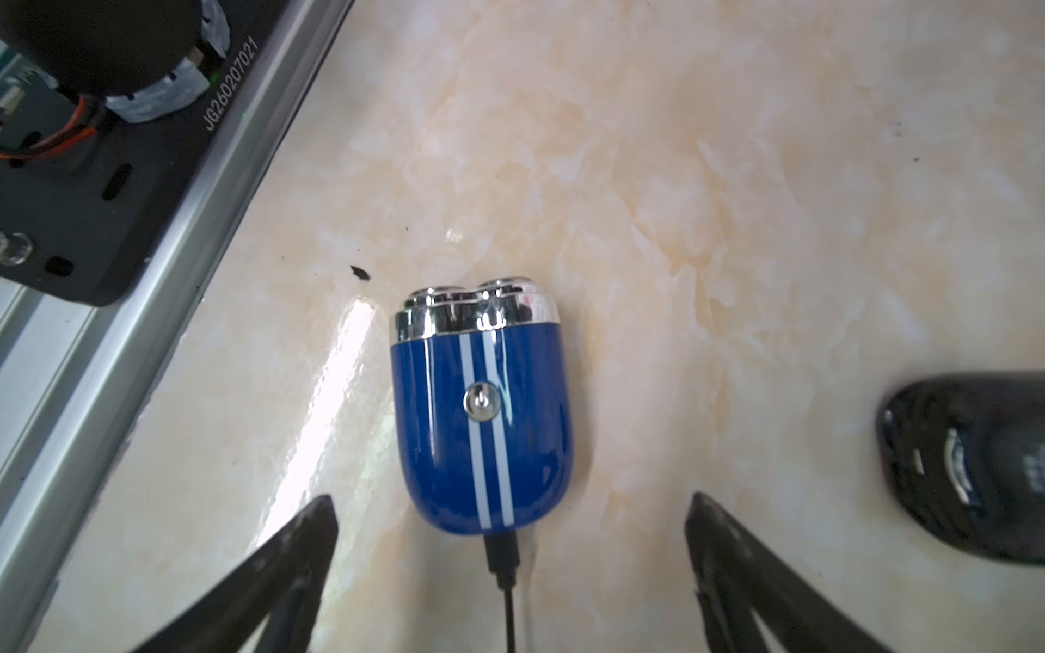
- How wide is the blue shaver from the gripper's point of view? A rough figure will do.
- approximately 51 mm
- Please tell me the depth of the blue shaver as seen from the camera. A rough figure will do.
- approximately 99 mm
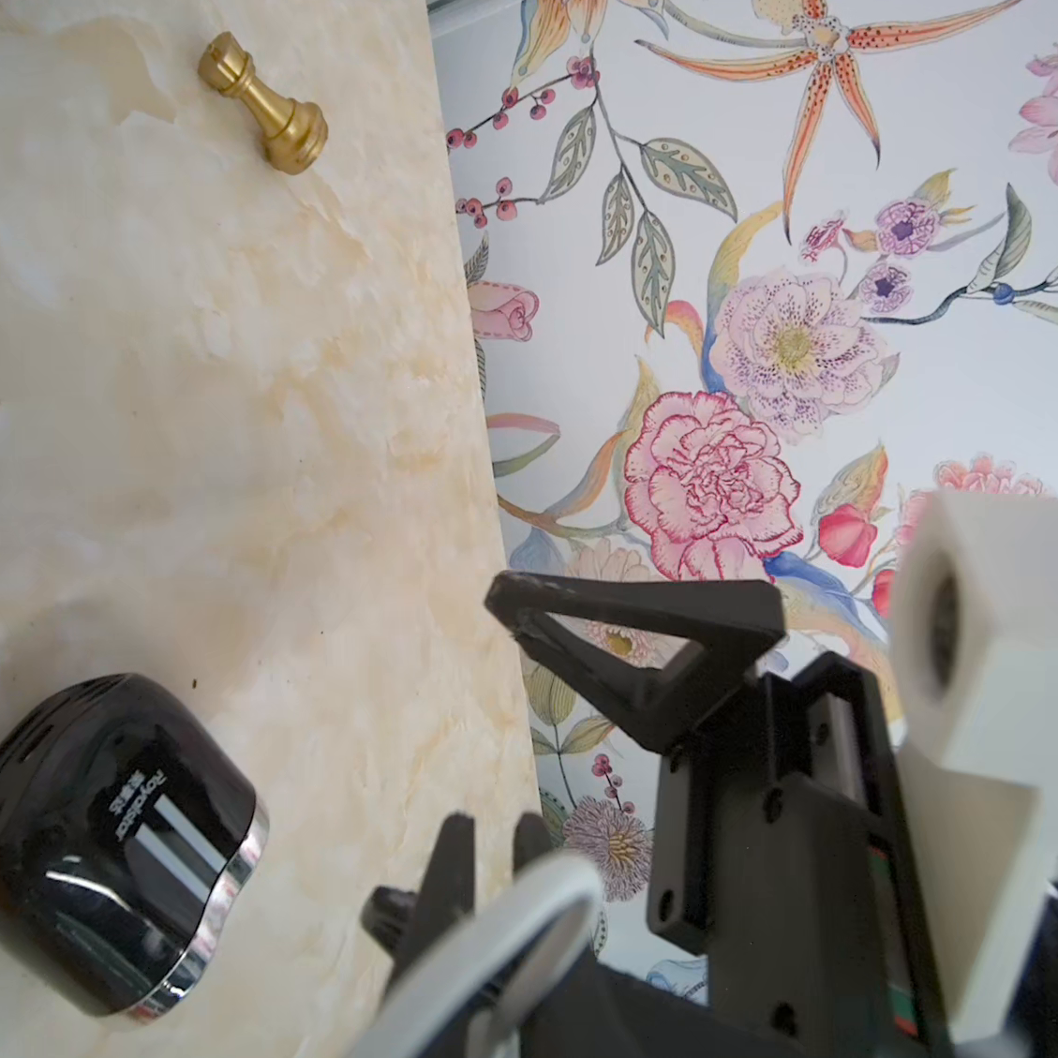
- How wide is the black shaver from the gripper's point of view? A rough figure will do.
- approximately 67 mm
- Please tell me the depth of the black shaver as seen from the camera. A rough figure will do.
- approximately 138 mm
